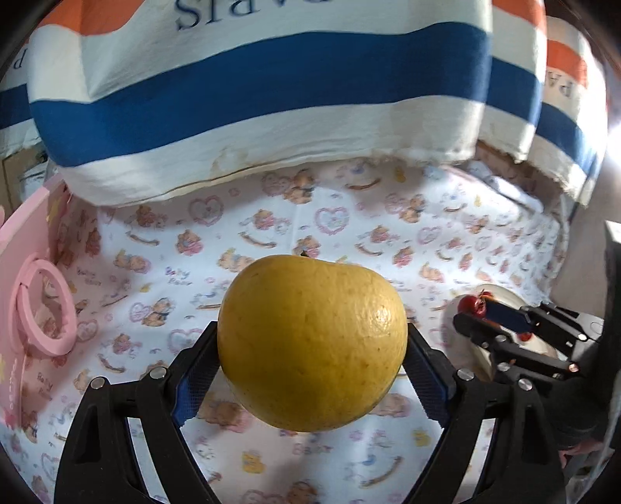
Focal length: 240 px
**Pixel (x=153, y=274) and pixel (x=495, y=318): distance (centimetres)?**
34.6

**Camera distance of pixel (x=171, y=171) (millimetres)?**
146

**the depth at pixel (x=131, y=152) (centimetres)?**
12.9

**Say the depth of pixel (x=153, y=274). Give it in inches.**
9.2

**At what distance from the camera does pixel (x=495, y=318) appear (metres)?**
0.147

